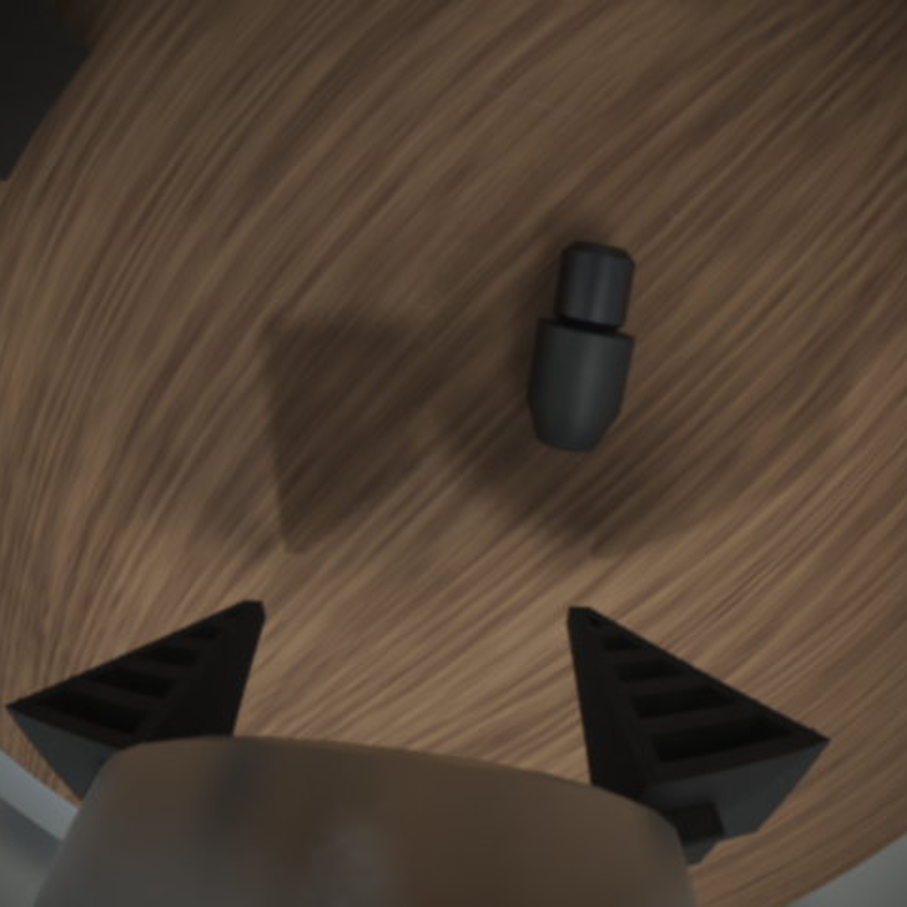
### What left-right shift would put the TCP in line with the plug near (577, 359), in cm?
Right 2.8 cm.

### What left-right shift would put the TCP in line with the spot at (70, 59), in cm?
Left 7.2 cm.

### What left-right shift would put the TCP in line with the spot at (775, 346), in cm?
Right 7.5 cm.

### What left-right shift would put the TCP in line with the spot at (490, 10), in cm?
Right 1.5 cm.

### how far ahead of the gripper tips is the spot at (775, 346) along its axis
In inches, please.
0.4 in.

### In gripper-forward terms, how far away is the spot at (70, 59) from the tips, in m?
0.008 m.

